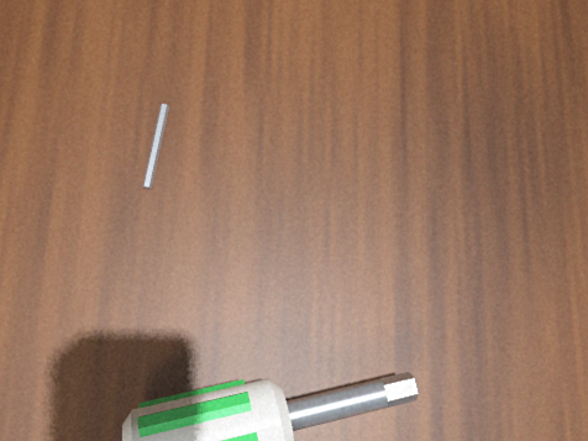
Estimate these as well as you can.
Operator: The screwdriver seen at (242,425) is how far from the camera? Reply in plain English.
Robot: Estimated at 169 mm.
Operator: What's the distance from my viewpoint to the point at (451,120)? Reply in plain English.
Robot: It's 230 mm away.
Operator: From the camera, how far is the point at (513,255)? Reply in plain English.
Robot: Depth: 219 mm.
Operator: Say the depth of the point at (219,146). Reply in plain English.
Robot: Depth: 216 mm.
